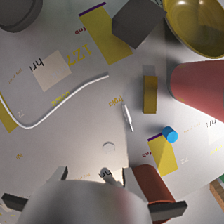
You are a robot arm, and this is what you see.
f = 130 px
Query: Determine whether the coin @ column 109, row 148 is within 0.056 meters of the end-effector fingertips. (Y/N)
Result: N
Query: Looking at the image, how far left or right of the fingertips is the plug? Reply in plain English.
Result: To line the gripper up with the plug, it needs to move 0.041 meters right.
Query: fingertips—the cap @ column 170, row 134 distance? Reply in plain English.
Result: The cap @ column 170, row 134 lies roughly 0.143 meters from the fingertips.
